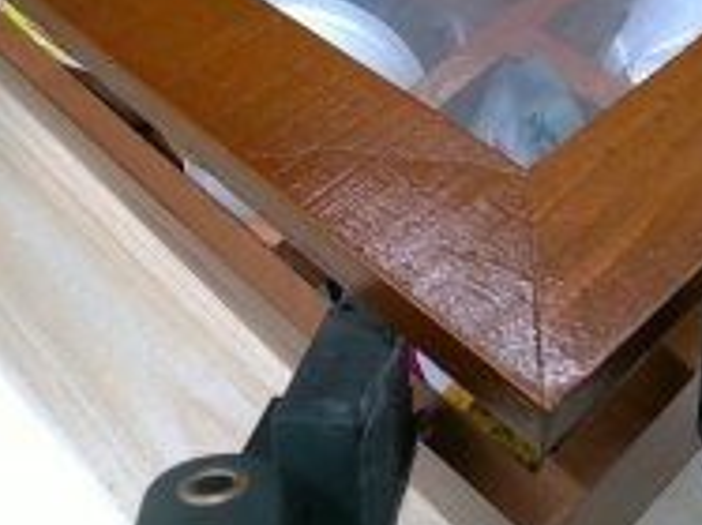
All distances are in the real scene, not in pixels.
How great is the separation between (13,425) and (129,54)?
103 mm

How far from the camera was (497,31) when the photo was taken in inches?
5.81

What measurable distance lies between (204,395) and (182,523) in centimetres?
11.8

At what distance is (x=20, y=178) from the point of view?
232 millimetres

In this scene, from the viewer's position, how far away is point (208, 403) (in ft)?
0.591

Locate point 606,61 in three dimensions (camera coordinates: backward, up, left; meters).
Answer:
(-0.140, 0.036, -0.045)

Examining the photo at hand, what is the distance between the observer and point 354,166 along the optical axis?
9.6 cm

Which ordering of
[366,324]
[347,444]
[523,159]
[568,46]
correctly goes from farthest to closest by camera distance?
[568,46]
[523,159]
[366,324]
[347,444]

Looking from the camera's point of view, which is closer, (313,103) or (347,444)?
(347,444)

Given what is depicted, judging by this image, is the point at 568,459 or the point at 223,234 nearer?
the point at 568,459

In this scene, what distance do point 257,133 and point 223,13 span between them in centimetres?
3.2

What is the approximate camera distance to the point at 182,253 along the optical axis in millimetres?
178

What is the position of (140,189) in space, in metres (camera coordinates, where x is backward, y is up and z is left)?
(-0.147, 0.012, 0.035)

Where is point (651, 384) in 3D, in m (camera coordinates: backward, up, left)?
(-0.089, -0.014, -0.034)

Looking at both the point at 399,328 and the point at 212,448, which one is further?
the point at 212,448

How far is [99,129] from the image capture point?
0.150m

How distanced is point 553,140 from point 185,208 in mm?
58

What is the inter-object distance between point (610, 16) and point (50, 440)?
0.144 m

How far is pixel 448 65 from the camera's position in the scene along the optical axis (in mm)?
146

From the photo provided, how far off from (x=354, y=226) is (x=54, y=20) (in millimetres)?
76

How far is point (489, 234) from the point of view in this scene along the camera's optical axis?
87mm

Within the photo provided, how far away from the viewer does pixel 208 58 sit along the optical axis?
11.6 cm

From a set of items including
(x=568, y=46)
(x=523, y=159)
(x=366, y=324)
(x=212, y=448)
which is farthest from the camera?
(x=212, y=448)
